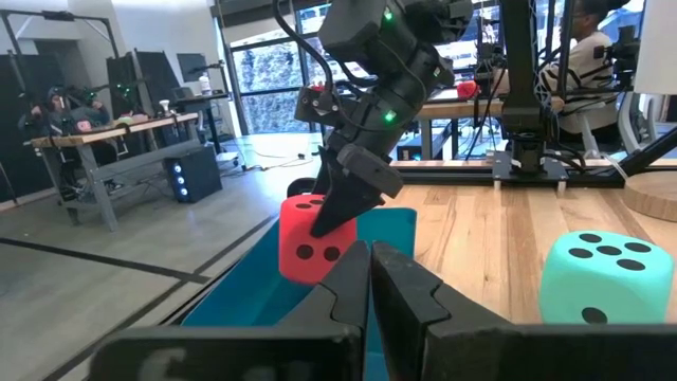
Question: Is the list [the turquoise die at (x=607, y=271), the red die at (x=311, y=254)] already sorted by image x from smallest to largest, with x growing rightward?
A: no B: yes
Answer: A

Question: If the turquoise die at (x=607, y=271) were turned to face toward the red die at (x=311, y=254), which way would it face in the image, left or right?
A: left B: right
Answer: A

